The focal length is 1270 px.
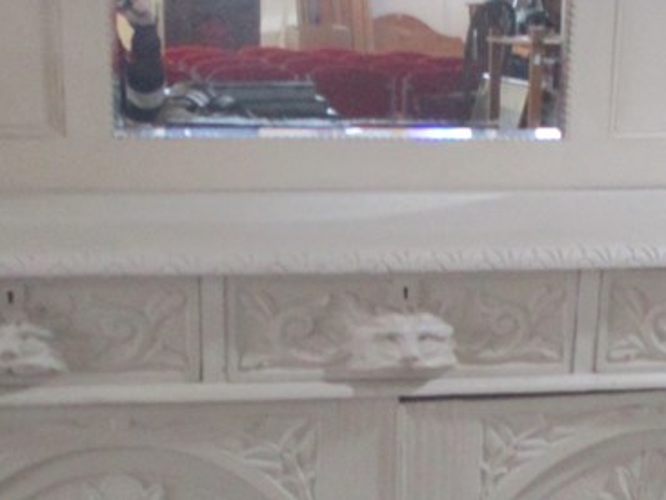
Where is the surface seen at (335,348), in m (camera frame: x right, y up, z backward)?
(0.00, -0.10, -1.32)

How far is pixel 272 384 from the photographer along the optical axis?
51.9 inches

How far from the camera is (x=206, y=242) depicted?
130 centimetres

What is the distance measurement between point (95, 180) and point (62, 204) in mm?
104

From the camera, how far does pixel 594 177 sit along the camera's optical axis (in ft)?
5.58

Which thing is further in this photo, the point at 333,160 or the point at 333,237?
the point at 333,160

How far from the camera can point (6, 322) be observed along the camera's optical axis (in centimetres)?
127

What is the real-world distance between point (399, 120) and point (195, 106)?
26 centimetres

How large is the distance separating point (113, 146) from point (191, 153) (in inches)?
3.7

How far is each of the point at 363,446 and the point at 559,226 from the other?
33 centimetres

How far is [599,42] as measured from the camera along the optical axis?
1686 mm

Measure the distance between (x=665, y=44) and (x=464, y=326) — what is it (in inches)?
23.5

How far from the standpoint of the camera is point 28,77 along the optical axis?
1603 millimetres

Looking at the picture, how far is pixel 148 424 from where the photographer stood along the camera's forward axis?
1.32 m

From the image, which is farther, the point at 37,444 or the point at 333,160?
the point at 333,160

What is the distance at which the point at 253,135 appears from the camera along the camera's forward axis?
163 centimetres

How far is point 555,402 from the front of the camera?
1363 mm

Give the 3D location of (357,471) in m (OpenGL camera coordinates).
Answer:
(0.03, -0.24, -1.35)

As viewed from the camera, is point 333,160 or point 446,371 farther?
point 333,160

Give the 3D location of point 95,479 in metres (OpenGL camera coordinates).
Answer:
(-0.25, -0.24, -1.34)

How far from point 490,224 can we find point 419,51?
0.32 m
